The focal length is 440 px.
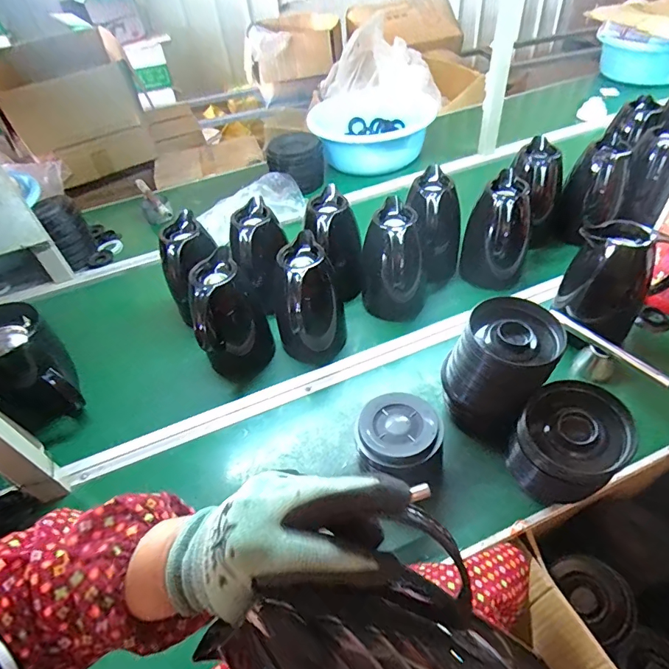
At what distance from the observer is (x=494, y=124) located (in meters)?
1.263

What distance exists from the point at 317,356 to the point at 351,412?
0.143 metres

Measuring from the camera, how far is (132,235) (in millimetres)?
1266

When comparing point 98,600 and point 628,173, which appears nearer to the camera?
point 98,600

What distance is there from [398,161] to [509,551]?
1.084 metres

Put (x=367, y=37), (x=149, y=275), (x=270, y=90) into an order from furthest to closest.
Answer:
(x=270, y=90) → (x=367, y=37) → (x=149, y=275)

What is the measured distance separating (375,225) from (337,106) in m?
0.850

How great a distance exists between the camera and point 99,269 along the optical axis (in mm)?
1067

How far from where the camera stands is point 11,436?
1.890ft

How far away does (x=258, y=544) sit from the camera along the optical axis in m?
0.238

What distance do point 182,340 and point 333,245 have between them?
352mm

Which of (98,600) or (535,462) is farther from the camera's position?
(535,462)

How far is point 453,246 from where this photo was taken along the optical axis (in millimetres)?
942

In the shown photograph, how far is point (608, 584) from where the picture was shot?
636 millimetres

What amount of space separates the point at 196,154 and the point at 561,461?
5.656 feet

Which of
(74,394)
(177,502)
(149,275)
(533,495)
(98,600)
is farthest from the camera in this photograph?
(149,275)

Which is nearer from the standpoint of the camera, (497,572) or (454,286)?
(497,572)

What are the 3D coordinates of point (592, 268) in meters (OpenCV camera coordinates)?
(0.418, -0.107, 0.705)

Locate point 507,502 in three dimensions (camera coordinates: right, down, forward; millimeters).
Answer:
(241, 234, 608)

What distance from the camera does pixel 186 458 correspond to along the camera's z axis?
0.704 metres

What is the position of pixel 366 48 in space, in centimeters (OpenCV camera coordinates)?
(13.8, -123.2, 187.9)

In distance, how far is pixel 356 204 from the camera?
1169mm

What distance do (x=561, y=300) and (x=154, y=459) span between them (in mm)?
743
